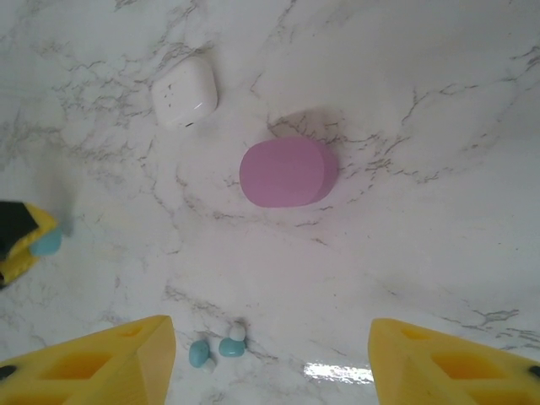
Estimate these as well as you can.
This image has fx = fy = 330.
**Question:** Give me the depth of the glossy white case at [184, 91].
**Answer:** I'd estimate 0.238m.

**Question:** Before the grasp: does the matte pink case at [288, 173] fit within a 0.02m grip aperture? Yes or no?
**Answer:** No.

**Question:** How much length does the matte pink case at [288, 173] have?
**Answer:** It's about 0.060m long.

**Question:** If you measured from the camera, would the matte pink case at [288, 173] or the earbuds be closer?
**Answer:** The matte pink case is closest.

